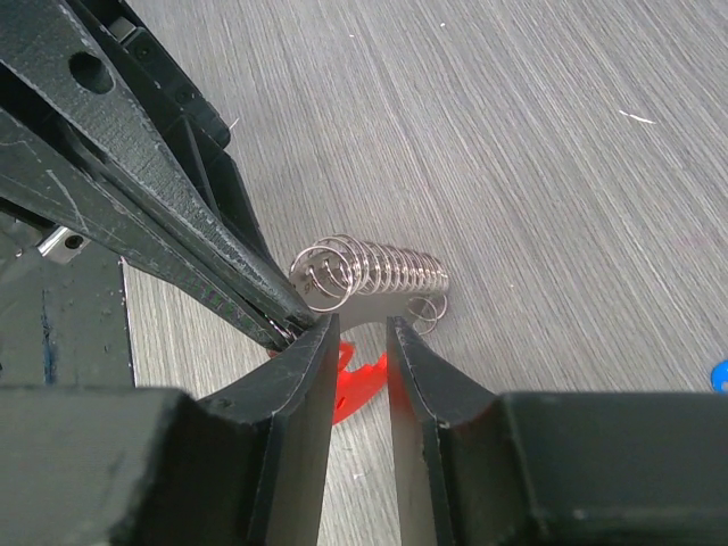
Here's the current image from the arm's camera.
Is distance camera to point [9, 143] smaller than 43 millimetres?
no

Looking at this photo, what's the depth of point [422, 239] (millimeters)?
The depth is 291 millimetres.

Which is farther from the spot the photo was taken from, point [497, 360] or point [5, 228]?
I'd go with point [5, 228].

How far is point [139, 323] from me, looking through this camera (millimeters)?
Point [139, 323] sits about 304 millimetres away.

So how far away from us is point [106, 188] in this picture (millimeters)?
The camera is 106 millimetres from point [106, 188].

how far away is point [474, 22] from the camera in this shot
(in millimeters)
The camera is 344 millimetres from point [474, 22].

